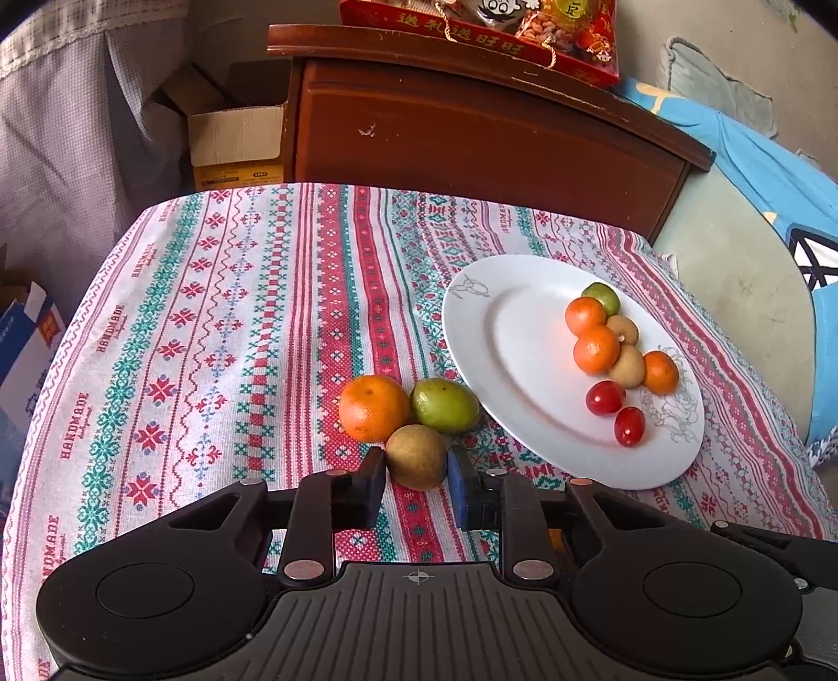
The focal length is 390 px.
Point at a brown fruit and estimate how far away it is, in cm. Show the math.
Pixel: (416, 456)
Endpoints: (413, 490), (417, 424)
Size in the image = √((417 - 413)² + (490 - 424)²) = 66 px
Physical size ≈ 2.9 cm
Distance = focal length · physical size / size in the image = 390 · 2.9 / 66 = 17.1 cm
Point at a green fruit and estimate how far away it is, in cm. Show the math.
Pixel: (445, 405)
Endpoints: (412, 389), (478, 422)
Size in the image = √((478 - 412)² + (422 - 389)²) = 74 px
Physical size ≈ 3.5 cm
Distance = focal length · physical size / size in the image = 390 · 3.5 / 74 = 18.4 cm
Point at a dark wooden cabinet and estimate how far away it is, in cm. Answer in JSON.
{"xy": [471, 131], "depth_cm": 31.4}
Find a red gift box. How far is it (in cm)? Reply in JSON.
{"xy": [524, 37], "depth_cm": 37.7}
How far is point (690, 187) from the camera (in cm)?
37.5
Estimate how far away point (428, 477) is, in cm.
16.0
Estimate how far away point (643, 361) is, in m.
0.232
